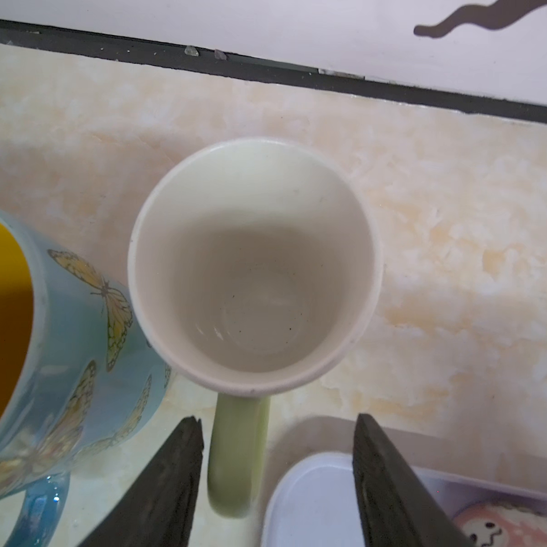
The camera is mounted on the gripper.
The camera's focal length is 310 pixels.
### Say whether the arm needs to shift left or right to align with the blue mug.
left

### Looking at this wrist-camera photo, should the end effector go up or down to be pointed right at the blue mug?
up

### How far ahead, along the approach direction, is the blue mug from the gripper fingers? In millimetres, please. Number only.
8

